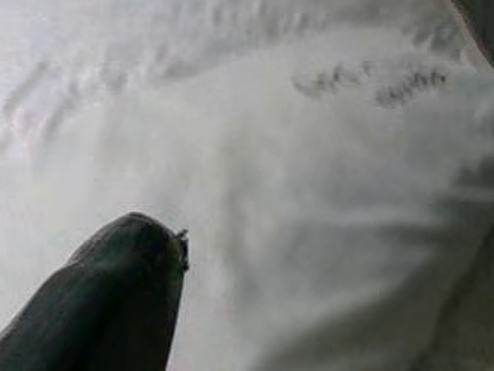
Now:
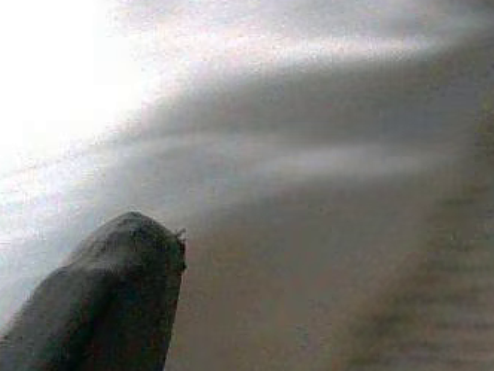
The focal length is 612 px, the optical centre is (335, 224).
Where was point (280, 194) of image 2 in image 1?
out of view
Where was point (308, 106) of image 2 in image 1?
[306, 357]
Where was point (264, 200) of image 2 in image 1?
out of view
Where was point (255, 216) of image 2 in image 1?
out of view
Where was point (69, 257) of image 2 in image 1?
out of view
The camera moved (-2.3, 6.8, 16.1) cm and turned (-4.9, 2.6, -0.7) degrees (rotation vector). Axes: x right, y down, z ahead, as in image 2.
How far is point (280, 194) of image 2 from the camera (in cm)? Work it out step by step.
In image 1: out of view, so can't triangulate
Depth ≈ 13.3 cm
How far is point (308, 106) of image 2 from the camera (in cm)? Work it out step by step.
In image 1: (306, 357)
Lens distortion: small
Corrected for the turn = (306, 357) rotated by (4.9, -2.6, 0.7) degrees = (277, 303)
Shift in y = 303 − 106 = 197 px
Pixels from centre = 303 − 224 = 79 px
Depth = (focal length × move down − pixels from centre × move ahead) ÷ shift = (612 × 6.8 − 79 × 16.1) ÷ 197 = (4161.6 − 1271.9) ÷ 197 = 2889.7 ÷ 197 = 14.7 cm
